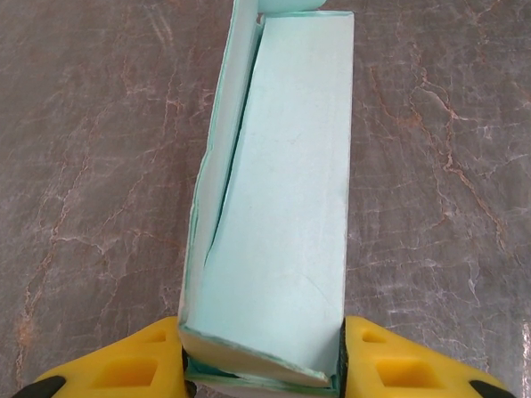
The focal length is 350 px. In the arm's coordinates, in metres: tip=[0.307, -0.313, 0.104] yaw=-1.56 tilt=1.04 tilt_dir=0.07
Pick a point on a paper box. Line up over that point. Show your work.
Paper box: at (273, 219)
Going straight down, the gripper lands at: (264, 339)
Gap right in the image ≈ 0.004 m
Gap up in the image ≈ 0.032 m
Image right, in the arm's axes = (cos(yaw), sin(yaw)) = (cos(-1.56), sin(-1.56)) = (0.011, -1.000)
Image up, in the arm's axes = (-sin(yaw), cos(yaw)) = (1.000, 0.011)
Move = gap right × image right + gap up × image up = 0.004 × (0.011, -1.000) + 0.032 × (1.000, 0.011) = (0.032, -0.004) m
Goal = tip + move = (0.307, -0.313) + (0.032, -0.004) = (0.339, -0.317) m
Length of the move = √(0.032² + (-0.004)²) = 0.032 m
Lined up before moving (within 0.02 m)? 0.032 ≥ 0.02, so no
